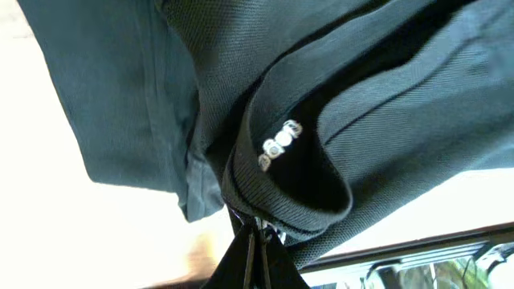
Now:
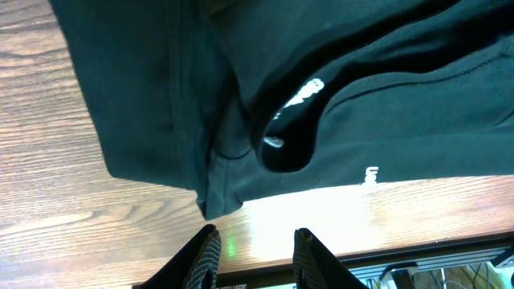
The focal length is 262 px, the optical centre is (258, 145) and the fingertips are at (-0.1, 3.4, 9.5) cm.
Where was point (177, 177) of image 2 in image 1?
[157, 179]
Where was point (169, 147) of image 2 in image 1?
[148, 150]
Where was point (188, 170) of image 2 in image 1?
[168, 173]
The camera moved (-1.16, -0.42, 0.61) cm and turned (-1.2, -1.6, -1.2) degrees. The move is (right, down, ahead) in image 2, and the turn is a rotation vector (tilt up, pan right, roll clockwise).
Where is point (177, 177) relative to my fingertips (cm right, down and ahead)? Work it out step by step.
Match in image 1: (157, 179)
Lens distortion: small
Corrected for the turn = (157, 179) rotated by (1.2, 1.6, 1.2) degrees = (165, 171)
Shift in x = 165 - 177 = -12 px
Pixels from centre = 165 - 258 = -93 px
Depth = (focal length × move right - pixels from centre × move ahead) / shift = (262 × (-1.16) - (-93) × 0.61) / (-12) = (-303.92 - (-56.73)) / (-12) = -247.19 / (-12) = 20.6 cm
Right of the camera = (x - centre x) × depth / focal length = (177 - 258) × 20.6 / 262 = -6.4 cm
Down from the camera = (y - centre y) × depth / focal length = (177 - 145) × 20.6 / 262 = 2.5 cm
From the fingertips = (right, down, depth) - fingertips = (-6.4, 2.5, 20.6) - (-0.1, 3.4, 9.5) = (-6.3, -0.9, 11.1) cm
Between the fingers? no
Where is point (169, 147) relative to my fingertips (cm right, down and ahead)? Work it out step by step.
Match in image 1: (148, 150)
Lens distortion: small, but there's too little parallax to triangulate reliably
Estimated depth ≈ 18.6 cm
Right of the camera = (x - centre x) × depth / focal length = (169 - 258) × 18.6 / 262 = -6.3 cm
Down from the camera = (y - centre y) × depth / focal length = (147 - 145) × 18.6 / 262 = 0.1 cm
From the fingertips = (right, down, depth) - fingertips = (-6.3, 0.1, 18.6) - (-0.1, 3.4, 9.5) = (-6.2, -3.3, 9.1) cm
Between the fingers? no
